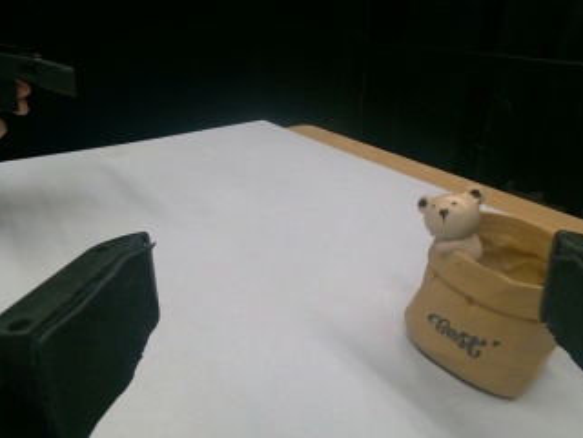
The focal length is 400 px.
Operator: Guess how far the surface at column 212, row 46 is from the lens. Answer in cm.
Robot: Estimated at 126 centimetres.
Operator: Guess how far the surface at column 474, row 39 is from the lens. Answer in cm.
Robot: Estimated at 139 centimetres.
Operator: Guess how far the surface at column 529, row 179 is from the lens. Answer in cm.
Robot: Estimated at 197 centimetres.
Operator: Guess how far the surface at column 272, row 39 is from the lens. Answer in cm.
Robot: Estimated at 136 centimetres.
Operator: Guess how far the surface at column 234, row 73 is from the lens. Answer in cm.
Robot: Estimated at 133 centimetres.
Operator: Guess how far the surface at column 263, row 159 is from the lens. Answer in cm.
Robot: Estimated at 56 centimetres.
